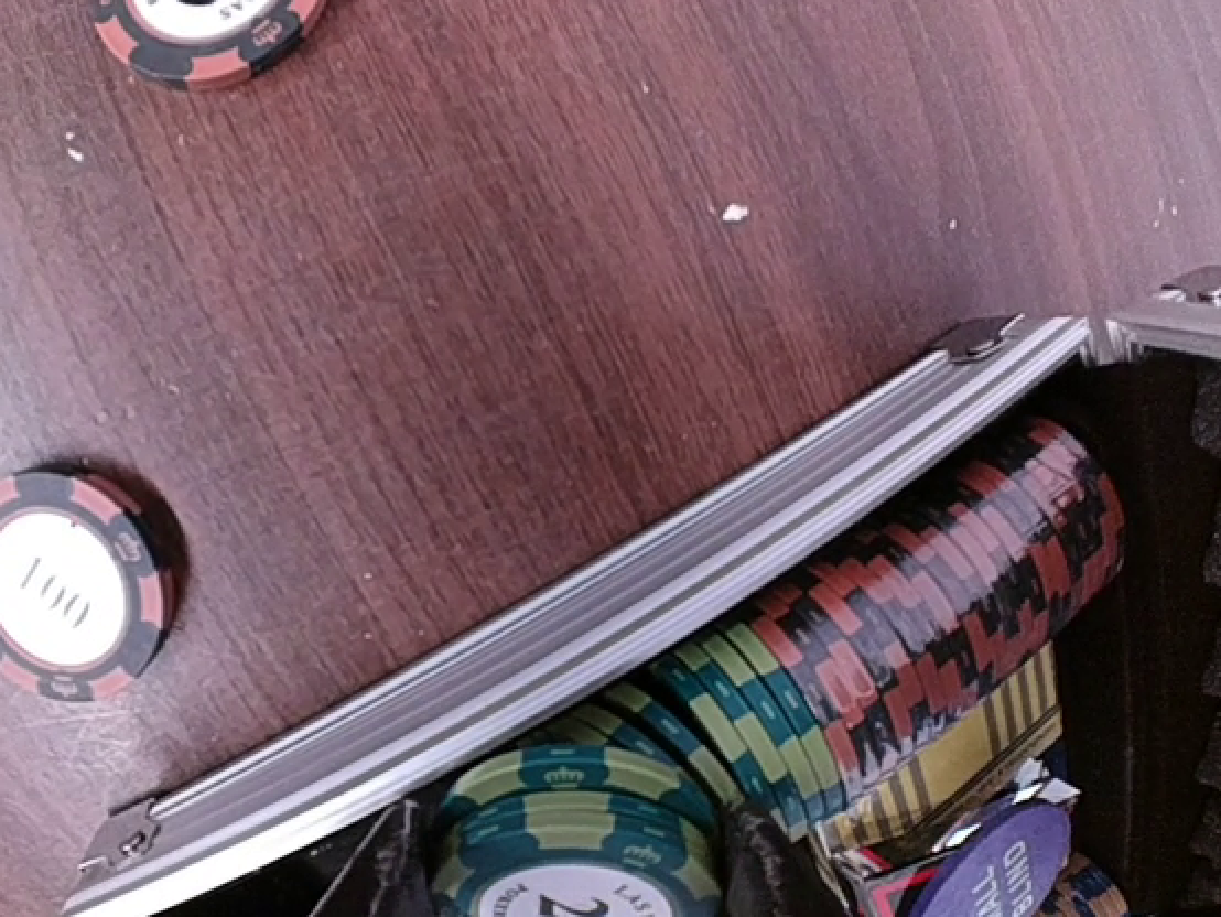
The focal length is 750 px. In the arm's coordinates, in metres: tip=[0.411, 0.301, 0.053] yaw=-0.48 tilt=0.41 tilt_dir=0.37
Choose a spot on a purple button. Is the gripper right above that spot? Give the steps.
Purple button: at (988, 887)
Going straight down, the gripper lands at: (578, 840)
Error right in the image ≈ 0.089 m
Error up in the image ≈ -0.043 m
Image right, in the arm's axes = (cos(yaw), sin(yaw)) = (cos(-0.48), sin(-0.48)) = (0.887, -0.462)
Image up, in the arm's axes = (-sin(yaw), cos(yaw)) = (0.462, 0.887)
Move = error right × image right + error up × image up = 0.089 × (0.887, -0.462) + (-0.043) × (0.462, 0.887) = (0.059, -0.079) m
Goal = tip + move = (0.411, 0.301) + (0.059, -0.079) = (0.470, 0.222) m
Length of the move = √(0.059² + (-0.079)²) = 0.099 m
Lined up (within 0.02 m)? 0.099 ≥ 0.02, so no
